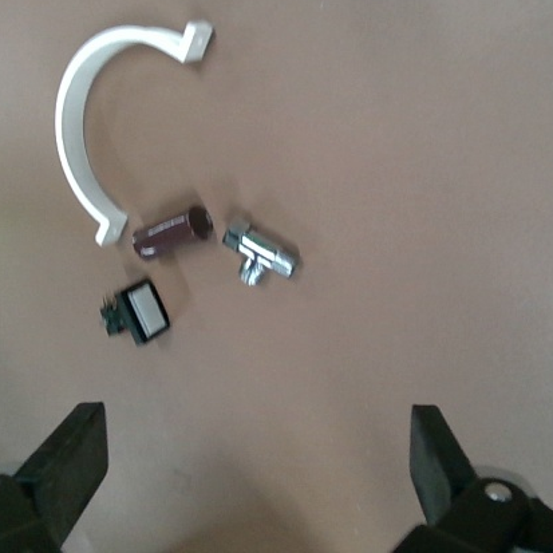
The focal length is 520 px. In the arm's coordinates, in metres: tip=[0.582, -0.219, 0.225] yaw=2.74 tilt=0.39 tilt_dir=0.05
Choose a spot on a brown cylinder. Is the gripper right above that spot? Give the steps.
Brown cylinder: at (154, 241)
Going straight down, the gripper lands at: (385, 246)
Gap right in the image ≈ -0.179 m
Gap up in the image ≈ -0.003 m
Image right, in the arm's axes = (cos(yaw), sin(yaw)) = (cos(2.74), sin(2.74)) = (-0.920, 0.391)
Image up, in the arm's axes = (-sin(yaw), cos(yaw)) = (-0.391, -0.920)
Move = gap right × image right + gap up × image up = -0.179 × (-0.920, 0.391) + (-0.003) × (-0.391, -0.920) = (0.166, -0.067) m
Target = tip + move = (0.582, -0.219) + (0.166, -0.067) = (0.748, -0.286) m
Distance to move = √(0.166² + (-0.067)²) = 0.179 m
Lined up (within 0.02 m)? 0.179 ≥ 0.02, so no
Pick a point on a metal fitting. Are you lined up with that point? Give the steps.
Metal fitting: at (243, 239)
Going straight down, the gripper lands at: (385, 246)
Gap right in the image ≈ -0.104 m
Gap up in the image ≈ 0.002 m
Image right, in the arm's axes = (cos(yaw), sin(yaw)) = (cos(2.74), sin(2.74)) = (-0.920, 0.391)
Image up, in the arm's axes = (-sin(yaw), cos(yaw)) = (-0.391, -0.920)
Move = gap right × image right + gap up × image up = -0.104 × (-0.920, 0.391) + 0.002 × (-0.391, -0.920) = (0.095, -0.043) m
Target = tip + move = (0.582, -0.219) + (0.095, -0.043) = (0.677, -0.262) m
Distance to move = √(0.095² + (-0.043)²) = 0.104 m
Lined up (within 0.02 m)? 0.104 ≥ 0.02, so no
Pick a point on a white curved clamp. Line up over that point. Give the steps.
White curved clamp: at (186, 47)
Going straight down, the gripper lands at: (385, 246)
Gap right in the image ≈ -0.138 m
Gap up in the image ≈ 0.141 m
Image right, in the arm's axes = (cos(yaw), sin(yaw)) = (cos(2.74), sin(2.74)) = (-0.920, 0.391)
Image up, in the arm's axes = (-sin(yaw), cos(yaw)) = (-0.391, -0.920)
Move = gap right × image right + gap up × image up = -0.138 × (-0.920, 0.391) + 0.141 × (-0.391, -0.920) = (0.072, -0.184) m
Target = tip + move = (0.582, -0.219) + (0.072, -0.184) = (0.654, -0.403) m
Distance to move = √(0.072² + (-0.184)²) = 0.198 m
Lined up already (within 0.02 m)? 0.198 ≥ 0.02, so no
